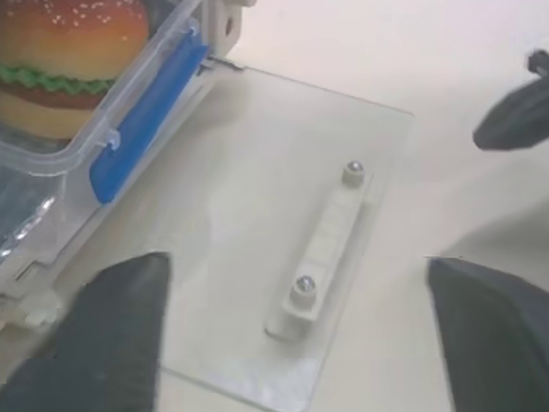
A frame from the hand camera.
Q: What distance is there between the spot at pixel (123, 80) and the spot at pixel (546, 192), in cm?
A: 25.9 cm
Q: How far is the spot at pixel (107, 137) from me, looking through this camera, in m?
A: 0.290 m
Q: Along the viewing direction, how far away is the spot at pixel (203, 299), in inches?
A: 12.0 in
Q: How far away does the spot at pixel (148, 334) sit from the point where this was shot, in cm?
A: 8.8 cm
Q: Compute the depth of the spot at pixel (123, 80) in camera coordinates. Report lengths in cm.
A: 29.8 cm
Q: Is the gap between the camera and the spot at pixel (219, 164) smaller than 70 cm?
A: yes
